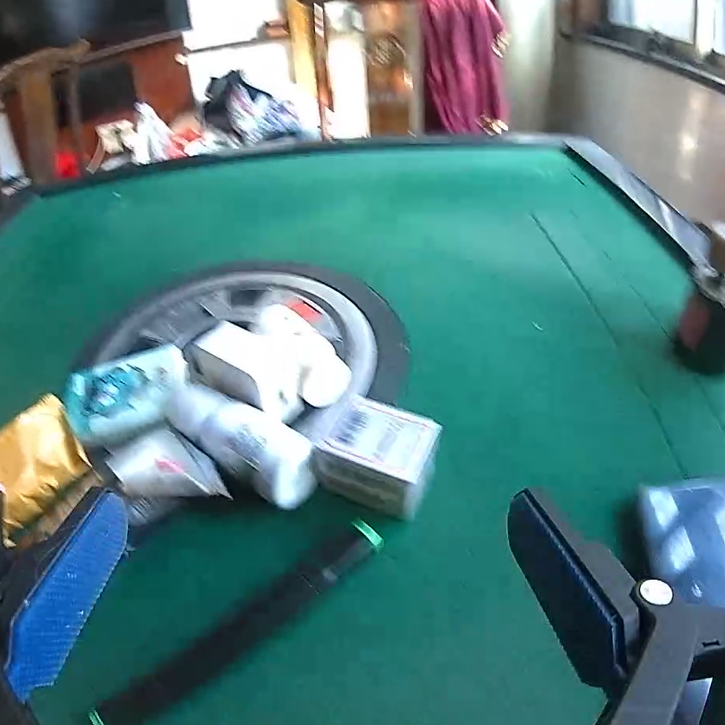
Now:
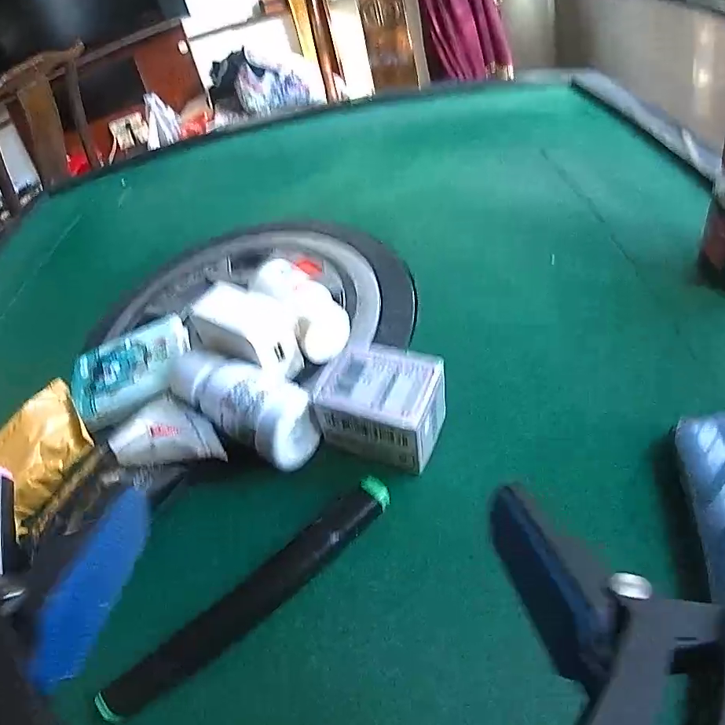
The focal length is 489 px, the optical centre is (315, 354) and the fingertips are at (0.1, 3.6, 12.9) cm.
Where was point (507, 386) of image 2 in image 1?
[492, 443]
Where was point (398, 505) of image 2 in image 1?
[391, 549]
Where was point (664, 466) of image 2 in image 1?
[626, 526]
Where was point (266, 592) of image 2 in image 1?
[260, 623]
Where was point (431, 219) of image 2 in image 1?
[423, 273]
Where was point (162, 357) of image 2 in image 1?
[161, 386]
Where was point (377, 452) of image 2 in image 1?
[372, 498]
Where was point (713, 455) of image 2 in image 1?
[672, 519]
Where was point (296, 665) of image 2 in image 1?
[289, 692]
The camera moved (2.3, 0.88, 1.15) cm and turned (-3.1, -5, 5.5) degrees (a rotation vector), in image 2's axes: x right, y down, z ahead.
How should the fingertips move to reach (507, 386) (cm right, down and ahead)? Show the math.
Match in image 1: (492, 443)
Lens distortion: small
Without the rotation = (492, 443) rotated by (3.1, 5, -5.5) degrees = (547, 399)
Disparity in x = 547 − 507 = 40 px
Pixels from centre = 547 − 315 = 232 px
Depth = (focal length × move right − pixels from centre × move ahead) ÷ disparity = (489 × 2.3 − 232 × 1.15) ÷ 40 = (1124.7 − 266.8) ÷ 40 = 857.9 ÷ 40 = 21.4 cm
Right of the camera ≈ 8.9 cm
Down from the camera ≈ 1.5 cm
From the fingertips = (right, down, depth) − fingertips = (8.9, 1.5, 21.4) − (0.1, 3.6, 12.9) = (8.8, -2.1, 8.5) cm
Between the fingers? no
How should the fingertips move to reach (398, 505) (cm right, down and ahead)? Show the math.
Match in image 1: (391, 549)
Lens distortion: small
Without the rotation = (391, 549) rotated by (3.1, 5, -5.5) degrees = (451, 512)
Disparity in x = 451 − 398 = 53 px
Pixels from centre = 451 − 315 = 136 px
Depth = (focal length × move right − pixels from centre × move ahead) ÷ disparity = (489 × 2.3 − 136 × 1.15) ÷ 53 = (1124.7 − 156.4) ÷ 53 = 968.3 ÷ 53 = 18.3 cm
Right of the camera ≈ 3.2 cm
Down from the camera ≈ 5.9 cm
From the fingertips = (right, down, depth) − fingertips = (3.2, 5.9, 18.3) − (0.1, 3.6, 12.9) = (3.1, 2.3, 5.4) cm
Between the fingers? no
